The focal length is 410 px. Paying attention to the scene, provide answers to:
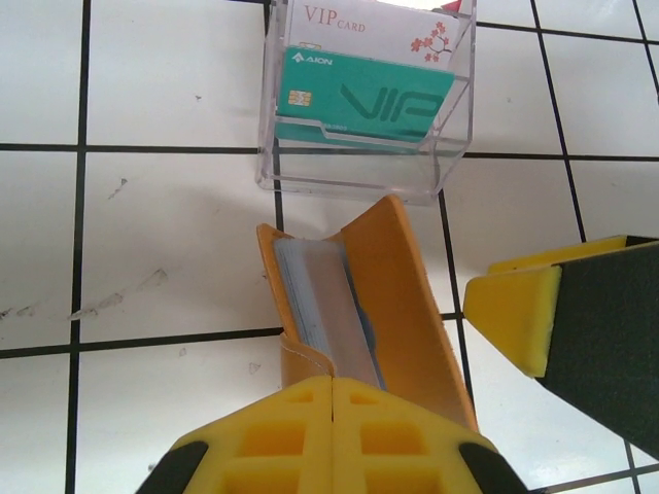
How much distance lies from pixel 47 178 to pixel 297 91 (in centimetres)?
13.1

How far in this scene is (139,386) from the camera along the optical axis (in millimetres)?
191

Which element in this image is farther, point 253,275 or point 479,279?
point 253,275

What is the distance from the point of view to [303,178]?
228mm

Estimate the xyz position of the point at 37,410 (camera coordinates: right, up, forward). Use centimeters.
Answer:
(-12.9, -7.2, 18.0)

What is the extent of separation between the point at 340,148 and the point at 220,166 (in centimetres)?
6.9

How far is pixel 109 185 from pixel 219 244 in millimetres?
63

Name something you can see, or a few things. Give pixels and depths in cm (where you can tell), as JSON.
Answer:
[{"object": "clear plastic box", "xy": [360, 180]}, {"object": "teal card", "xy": [360, 103], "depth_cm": 21.1}, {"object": "card holder", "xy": [396, 298]}]

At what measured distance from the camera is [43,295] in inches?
7.46

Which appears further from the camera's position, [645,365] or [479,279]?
[479,279]

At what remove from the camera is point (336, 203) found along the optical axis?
0.763ft

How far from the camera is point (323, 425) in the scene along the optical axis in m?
0.07

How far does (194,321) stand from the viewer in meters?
0.20

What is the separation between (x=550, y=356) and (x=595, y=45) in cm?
30.0

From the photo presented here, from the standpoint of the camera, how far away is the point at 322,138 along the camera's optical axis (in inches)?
9.03

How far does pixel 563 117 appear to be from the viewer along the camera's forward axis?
0.933 ft

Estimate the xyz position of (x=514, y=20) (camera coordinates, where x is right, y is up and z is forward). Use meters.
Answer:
(0.136, 0.167, 0.293)
